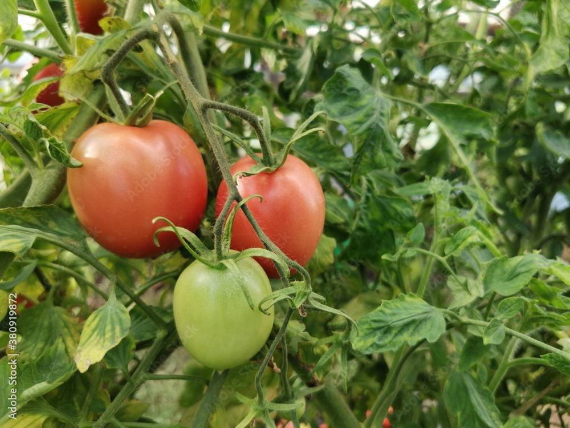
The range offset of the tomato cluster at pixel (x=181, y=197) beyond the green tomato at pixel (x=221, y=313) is five centimetres.
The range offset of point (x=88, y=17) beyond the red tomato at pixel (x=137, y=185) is eleven centimetres.
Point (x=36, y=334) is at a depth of forty centimetres.
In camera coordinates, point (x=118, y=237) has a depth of thirty-six centimetres.
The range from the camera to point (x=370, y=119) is forty-one centimetres.
